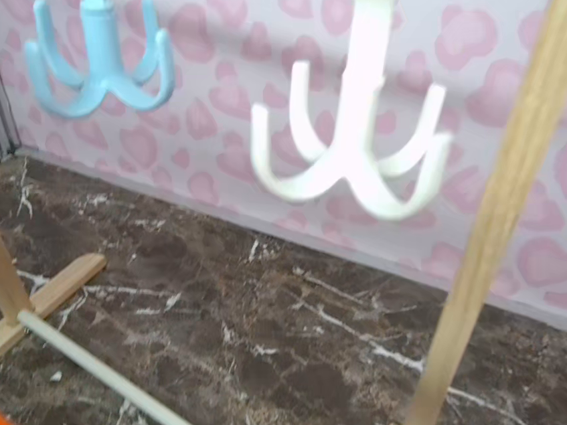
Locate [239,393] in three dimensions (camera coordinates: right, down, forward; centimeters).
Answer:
(-4.5, 17.5, 48.1)

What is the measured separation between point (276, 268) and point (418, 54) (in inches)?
12.19

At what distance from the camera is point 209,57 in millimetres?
597

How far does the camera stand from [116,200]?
0.71 m

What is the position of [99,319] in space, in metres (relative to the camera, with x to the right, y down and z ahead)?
(-0.218, 0.117, 0.542)

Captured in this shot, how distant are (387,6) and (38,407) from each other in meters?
0.49

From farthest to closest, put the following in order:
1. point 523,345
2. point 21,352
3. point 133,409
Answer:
point 523,345, point 21,352, point 133,409

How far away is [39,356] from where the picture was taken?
50.4 cm

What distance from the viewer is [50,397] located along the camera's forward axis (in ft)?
1.54

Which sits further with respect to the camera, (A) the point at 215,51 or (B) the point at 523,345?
(A) the point at 215,51

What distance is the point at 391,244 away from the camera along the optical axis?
64.3cm

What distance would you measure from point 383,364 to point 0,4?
73.9 centimetres

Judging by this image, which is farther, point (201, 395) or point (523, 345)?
point (523, 345)

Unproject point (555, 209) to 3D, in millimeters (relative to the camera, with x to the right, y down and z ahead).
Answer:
(321, -4, 527)

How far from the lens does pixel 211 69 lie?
604 millimetres

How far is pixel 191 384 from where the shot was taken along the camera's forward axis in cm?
48.5

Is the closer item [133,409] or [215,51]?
[133,409]

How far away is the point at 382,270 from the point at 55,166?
1.851 feet

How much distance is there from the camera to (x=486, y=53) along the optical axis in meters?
0.47

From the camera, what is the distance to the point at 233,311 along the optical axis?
1.835 feet

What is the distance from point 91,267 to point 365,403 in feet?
1.22

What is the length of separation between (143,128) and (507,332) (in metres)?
0.58

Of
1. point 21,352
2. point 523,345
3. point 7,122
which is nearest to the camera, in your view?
point 21,352
